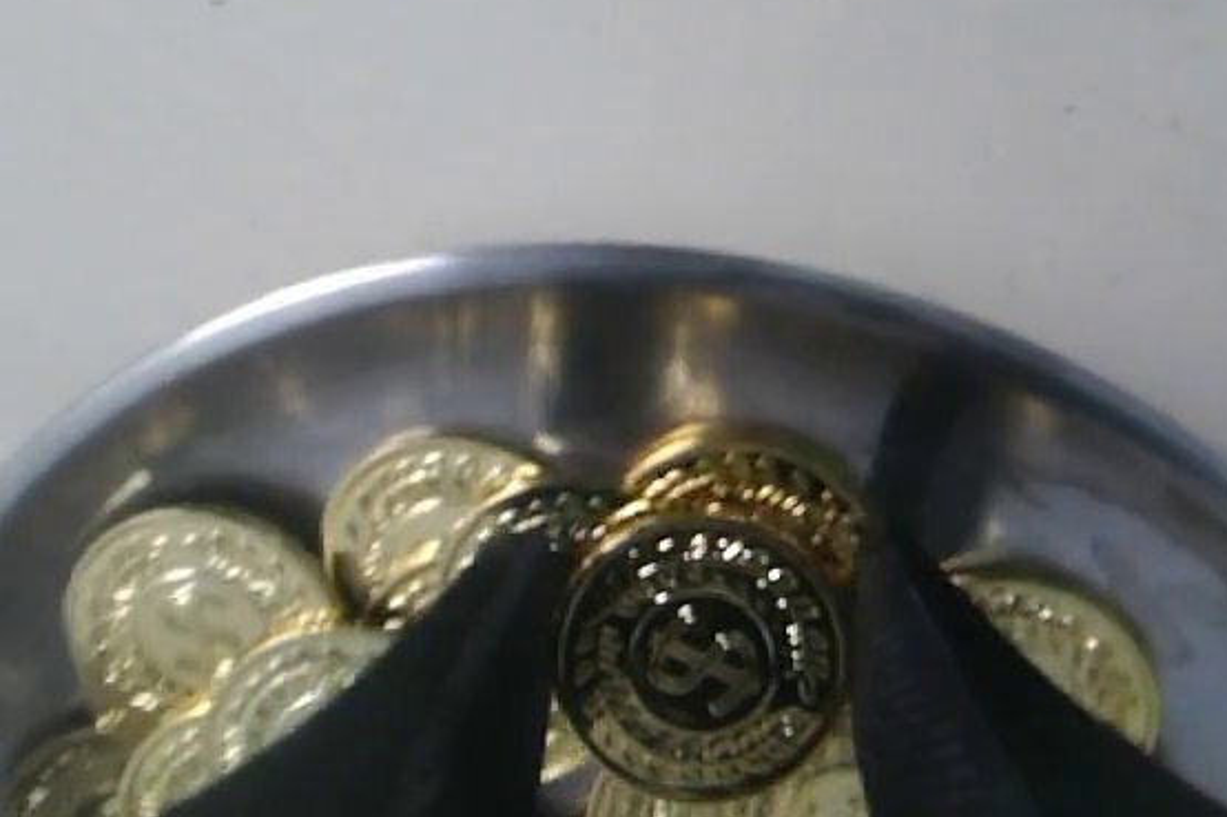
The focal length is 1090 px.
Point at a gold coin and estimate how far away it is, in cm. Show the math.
Pixel: (184, 585)
Endpoints: (137, 516), (221, 665)
Span in the image = sqrt((221 - 137)^2 + (665 - 516)^2) = 171 px
Physical span ≈ 2.1 cm
Distance from the camera = focal length * physical span / span in the image = 1090 * 2.1 / 171 = 13.4 cm
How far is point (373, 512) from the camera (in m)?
0.133
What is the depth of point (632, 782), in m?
0.113
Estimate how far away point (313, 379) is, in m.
0.128
